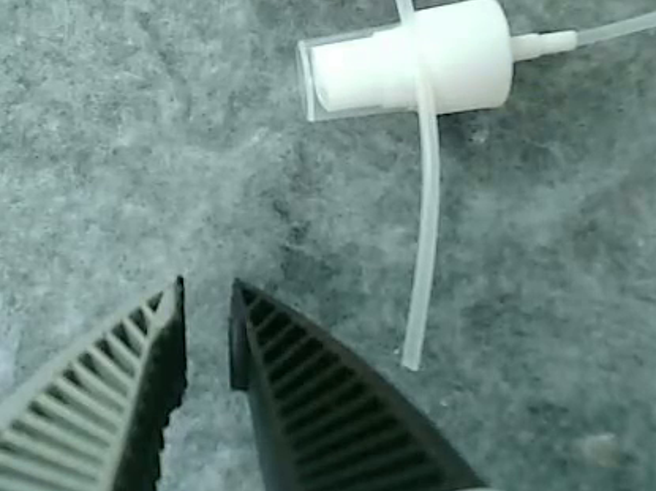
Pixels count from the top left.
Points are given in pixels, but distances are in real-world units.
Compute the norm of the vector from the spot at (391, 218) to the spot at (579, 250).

4.0 centimeters.

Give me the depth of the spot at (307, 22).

16.5 centimeters.

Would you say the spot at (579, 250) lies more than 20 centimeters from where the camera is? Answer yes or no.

No.

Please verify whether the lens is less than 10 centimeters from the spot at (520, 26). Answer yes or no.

No.

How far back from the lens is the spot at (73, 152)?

16.1 centimeters.

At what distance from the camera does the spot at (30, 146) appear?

16.1 centimeters.

